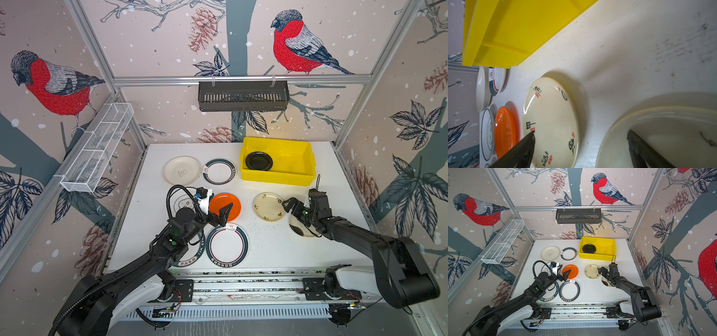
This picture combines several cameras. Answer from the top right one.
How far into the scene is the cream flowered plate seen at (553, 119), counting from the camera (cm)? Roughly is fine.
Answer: 17
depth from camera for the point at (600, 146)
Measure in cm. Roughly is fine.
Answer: 12
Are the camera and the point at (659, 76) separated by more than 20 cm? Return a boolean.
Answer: False
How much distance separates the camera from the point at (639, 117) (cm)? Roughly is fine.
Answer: 10
